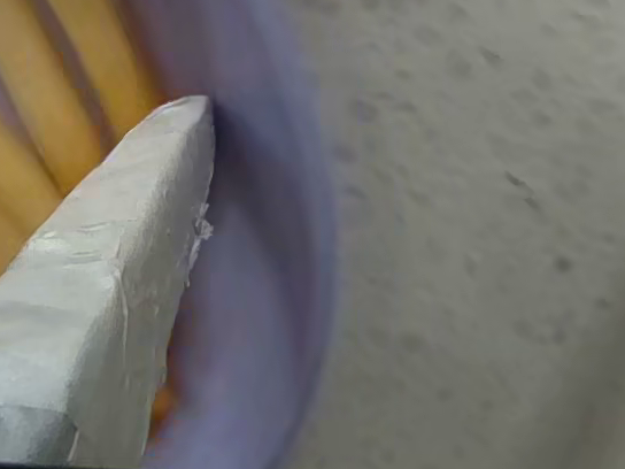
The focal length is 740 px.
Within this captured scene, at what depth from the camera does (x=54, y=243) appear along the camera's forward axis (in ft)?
0.32

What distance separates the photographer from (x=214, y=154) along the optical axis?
0.14 m

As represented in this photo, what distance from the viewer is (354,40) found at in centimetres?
12.6

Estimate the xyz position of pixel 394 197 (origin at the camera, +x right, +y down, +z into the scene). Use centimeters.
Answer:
(1.6, -0.7, 14.3)

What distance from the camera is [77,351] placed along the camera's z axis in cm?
8.3

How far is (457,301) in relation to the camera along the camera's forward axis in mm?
156

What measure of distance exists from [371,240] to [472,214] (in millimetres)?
21

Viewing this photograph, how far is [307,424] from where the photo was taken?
17.9 centimetres

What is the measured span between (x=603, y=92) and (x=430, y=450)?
96mm

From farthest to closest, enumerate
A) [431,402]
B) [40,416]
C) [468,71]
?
[431,402] → [468,71] → [40,416]

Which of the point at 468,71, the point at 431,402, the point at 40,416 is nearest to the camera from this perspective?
the point at 40,416

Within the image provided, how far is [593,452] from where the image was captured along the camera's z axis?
17.5 cm

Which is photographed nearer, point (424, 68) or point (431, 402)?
point (424, 68)

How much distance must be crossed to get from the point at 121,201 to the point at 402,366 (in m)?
0.09

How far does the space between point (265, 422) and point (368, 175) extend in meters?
0.07

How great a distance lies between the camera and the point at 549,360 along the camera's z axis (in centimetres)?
16.2

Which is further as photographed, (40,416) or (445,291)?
(445,291)

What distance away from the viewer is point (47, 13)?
0.13m

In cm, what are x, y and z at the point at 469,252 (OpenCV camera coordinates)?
(3.2, 0.4, 14.9)

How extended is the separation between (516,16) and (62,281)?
8.3 centimetres

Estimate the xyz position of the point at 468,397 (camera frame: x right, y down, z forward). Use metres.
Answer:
(0.036, 0.037, 0.170)

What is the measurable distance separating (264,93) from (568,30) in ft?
0.18
